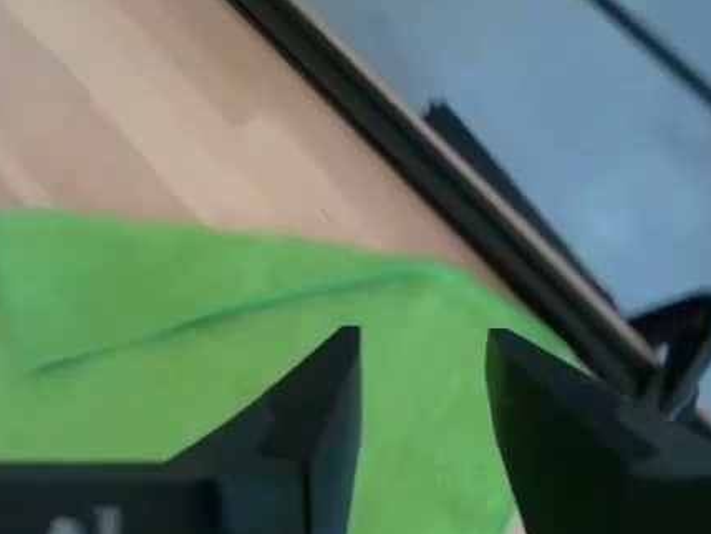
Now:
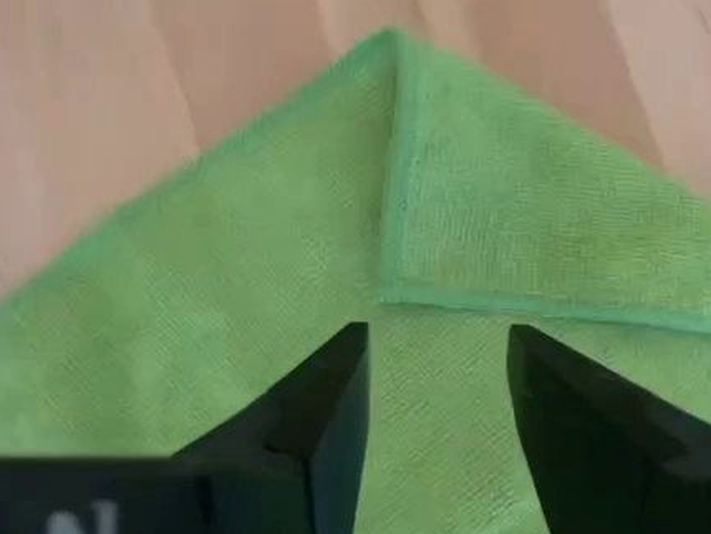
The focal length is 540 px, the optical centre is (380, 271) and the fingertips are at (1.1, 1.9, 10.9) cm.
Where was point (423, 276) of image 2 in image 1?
[50, 345]
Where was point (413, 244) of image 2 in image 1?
[39, 328]
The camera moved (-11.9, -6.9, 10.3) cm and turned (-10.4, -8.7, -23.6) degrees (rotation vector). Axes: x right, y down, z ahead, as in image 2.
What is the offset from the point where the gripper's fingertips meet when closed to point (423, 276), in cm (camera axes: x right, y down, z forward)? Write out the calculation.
In image 1: (50, 345)
Lens distortion: small
Without the rotation = (50, 345) rotated by (10.4, 8.7, 23.6) degrees = (166, 134)
Shift in x = 166 - 423 = -257 px
Pixels from centre = 166 - 380 = -214 px
Depth = (focal length * move right - pixels from centre * move ahead) / shift = (540 * (-11.9) - (-214) * 10.3) / (-257) = (-6426 - (-2204.2)) / (-257) = -4221.8 / (-257) = 16.4 cm
Right of the camera = (x - centre x) * depth / focal length = (423 - 380) * 16.4 / 540 = 1.3 cm
Down from the camera = (y - centre y) * depth / focal length = (276 - 271) * 16.4 / 540 = 0.2 cm
From the fingertips = (right, down, depth) - fingertips = (1.3, 0.2, 16.4) - (1.1, 1.9, 10.9) = (0.2, -1.7, 5.5) cm
Would the fingertips close on that exact spot? no
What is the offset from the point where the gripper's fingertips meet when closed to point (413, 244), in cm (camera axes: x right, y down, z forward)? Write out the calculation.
In image 1: (39, 328)
Lens distortion: small
Without the rotation = (39, 328) rotated by (10.4, 8.7, 23.6) degrees = (162, 115)
Shift in x = 162 - 413 = -251 px
Pixels from centre = 162 - 380 = -218 px
Depth = (focal length * move right - pixels from centre * move ahead) / shift = (540 * (-11.9) - (-218) * 10.3) / (-251) = (-6426 - (-2245.4)) / (-251) = -4180.6 / (-251) = 16.7 cm
Right of the camera = (x - centre x) * depth / focal length = (413 - 380) * 16.7 / 540 = 1.0 cm
Down from the camera = (y - centre y) * depth / focal length = (244 - 271) * 16.7 / 540 = -0.8 cm
From the fingertips = (right, down, depth) - fingertips = (1.0, -0.8, 16.7) - (1.1, 1.9, 10.9) = (-0.1, -2.7, 5.8) cm
Would the fingertips close on that exact spot? no
